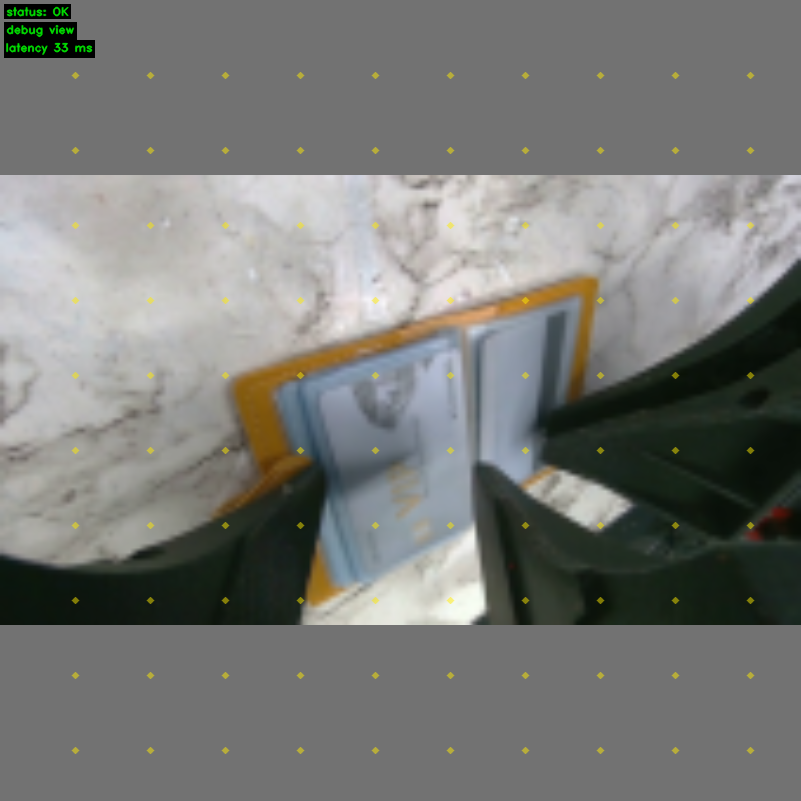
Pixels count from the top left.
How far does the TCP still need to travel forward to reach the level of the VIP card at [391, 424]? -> 0.016 m
